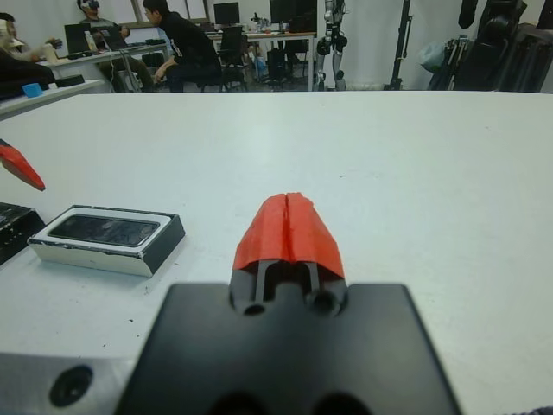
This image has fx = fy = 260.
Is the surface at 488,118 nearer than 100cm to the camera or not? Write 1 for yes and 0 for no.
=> 1
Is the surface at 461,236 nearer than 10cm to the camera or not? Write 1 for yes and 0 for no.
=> 0
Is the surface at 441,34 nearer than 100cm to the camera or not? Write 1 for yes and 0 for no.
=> 0
